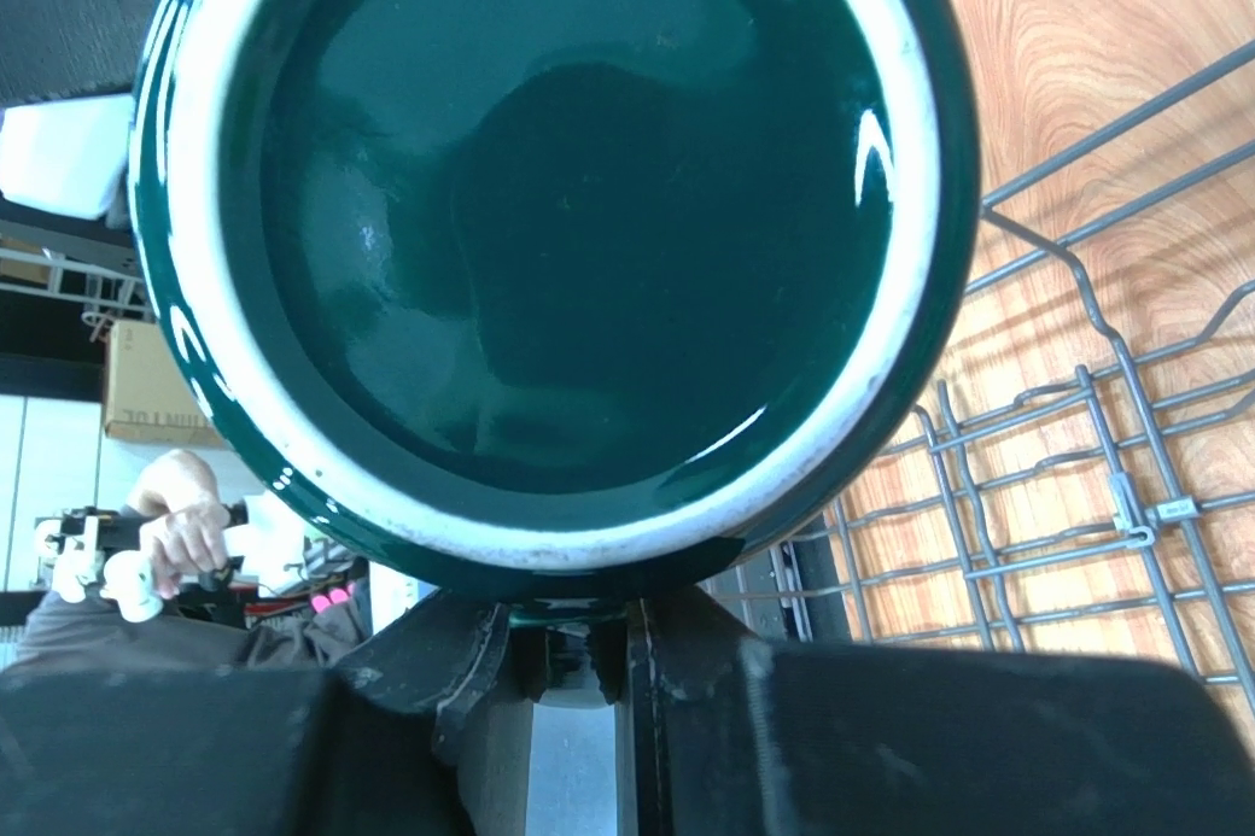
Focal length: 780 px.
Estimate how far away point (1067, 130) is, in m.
0.33
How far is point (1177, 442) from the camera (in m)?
0.29
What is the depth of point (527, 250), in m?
0.09
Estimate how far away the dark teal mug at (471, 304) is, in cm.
8.6
